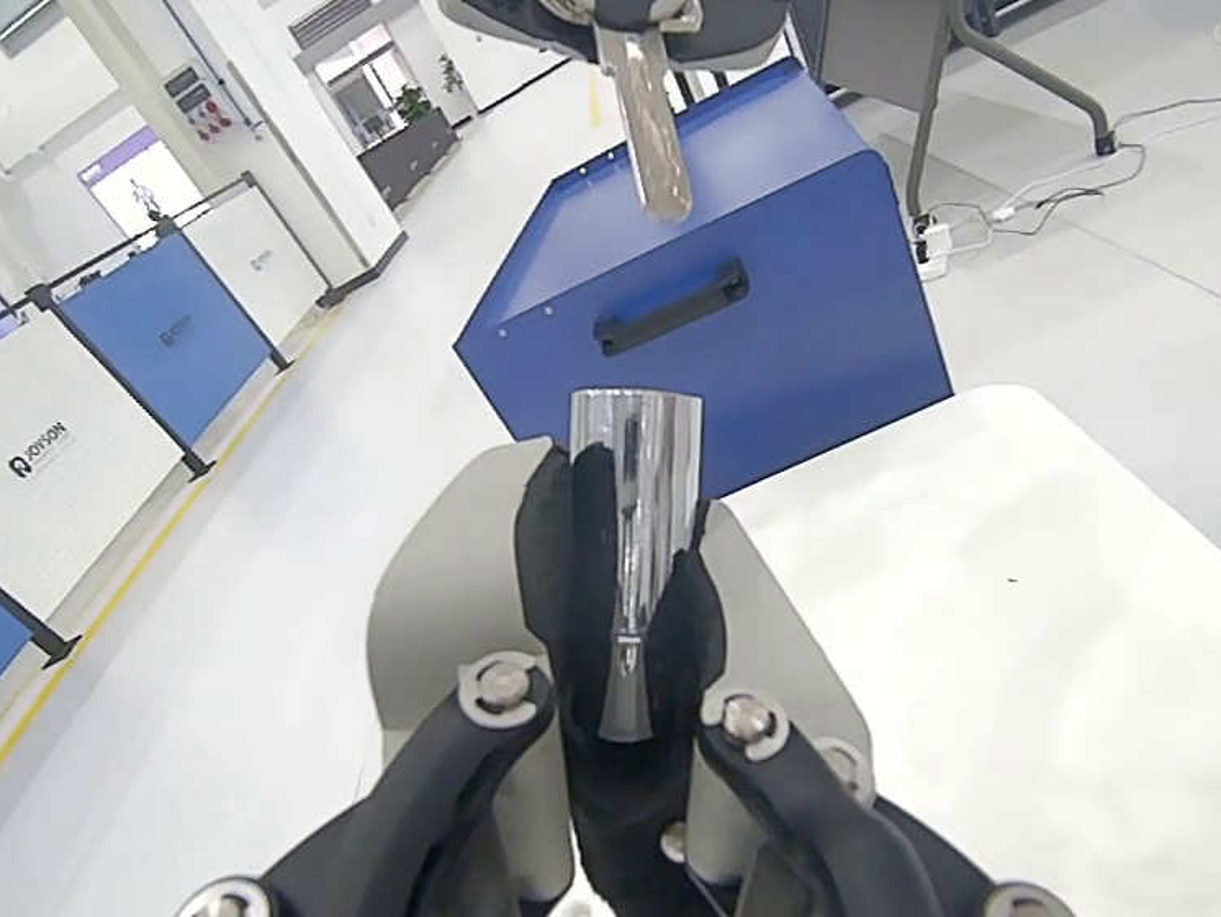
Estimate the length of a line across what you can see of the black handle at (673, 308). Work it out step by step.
Actual size ~ 13.9 cm
Edges: (598, 341), (746, 277)
Size in the image = sqrt((746 - 598)**2 + (341 - 277)**2) = 161 px
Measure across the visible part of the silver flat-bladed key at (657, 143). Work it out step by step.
Actual size ~ 2.9 cm
Edges: (626, 33), (679, 217)
Size in the image = sqrt((679 - 626)**2 + (217 - 33)**2) = 191 px
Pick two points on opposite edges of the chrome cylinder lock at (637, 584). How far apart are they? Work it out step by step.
Actual size ~ 5.0 cm
Edges: (637, 390), (637, 740)
Size in the image = 740 - 390 = 350 px
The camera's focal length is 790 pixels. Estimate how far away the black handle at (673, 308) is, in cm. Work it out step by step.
Distance = focal length * actual size / size in the image = 790 * 13.9 / 161 = 68.2 cm
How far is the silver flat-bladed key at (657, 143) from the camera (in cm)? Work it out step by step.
Distance = focal length * actual size / size in the image = 790 * 2.9 / 191 = 12.0 cm
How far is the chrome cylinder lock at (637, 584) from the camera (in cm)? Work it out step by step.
Distance = focal length * actual size / size in the image = 790 * 5.0 / 350 = 11.3 cm
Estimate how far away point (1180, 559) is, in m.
0.455
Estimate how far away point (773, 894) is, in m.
0.080
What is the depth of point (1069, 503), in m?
0.528
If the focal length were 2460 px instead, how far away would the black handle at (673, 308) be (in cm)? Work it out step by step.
Distance = focal length * actual size / size in the image = 2460 * 13.9 / 161 = 212.4 cm
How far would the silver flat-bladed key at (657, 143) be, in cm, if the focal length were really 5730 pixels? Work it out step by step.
Distance = focal length * actual size / size in the image = 5730 * 2.9 / 191 = 87.0 cm
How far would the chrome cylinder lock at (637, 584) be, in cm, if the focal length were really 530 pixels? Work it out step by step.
Distance = focal length * actual size / size in the image = 530 * 5.0 / 350 = 7.6 cm
